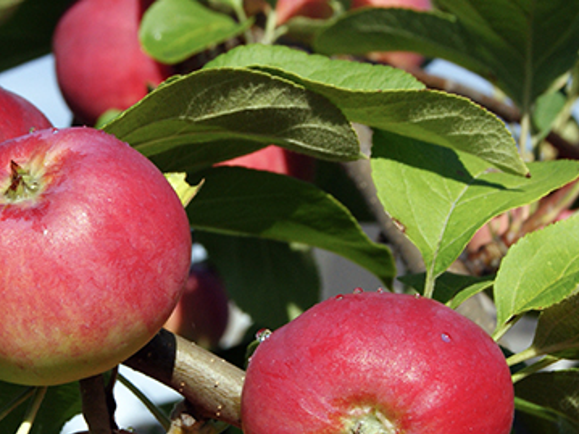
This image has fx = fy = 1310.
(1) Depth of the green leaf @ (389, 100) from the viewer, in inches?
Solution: 14.6 in.
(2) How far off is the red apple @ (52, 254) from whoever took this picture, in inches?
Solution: About 13.2 in from the camera.
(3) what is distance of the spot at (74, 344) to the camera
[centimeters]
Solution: Roughly 34.2 cm from the viewpoint.
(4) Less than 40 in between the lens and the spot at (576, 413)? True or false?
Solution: True.
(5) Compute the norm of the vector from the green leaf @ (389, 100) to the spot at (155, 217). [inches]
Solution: Around 3.0 in.
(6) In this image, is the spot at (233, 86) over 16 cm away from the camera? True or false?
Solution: True.
